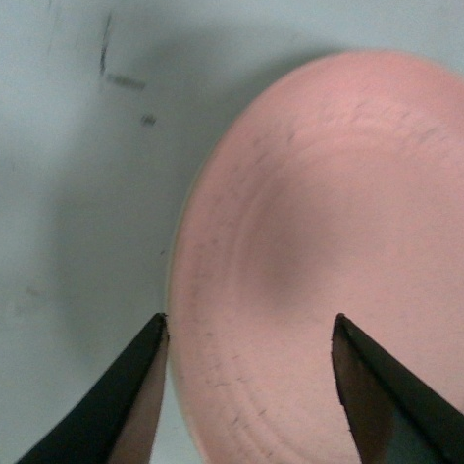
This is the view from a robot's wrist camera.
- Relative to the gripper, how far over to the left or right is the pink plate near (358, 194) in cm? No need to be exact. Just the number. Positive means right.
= 7
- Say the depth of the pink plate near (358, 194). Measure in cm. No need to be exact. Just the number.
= 20
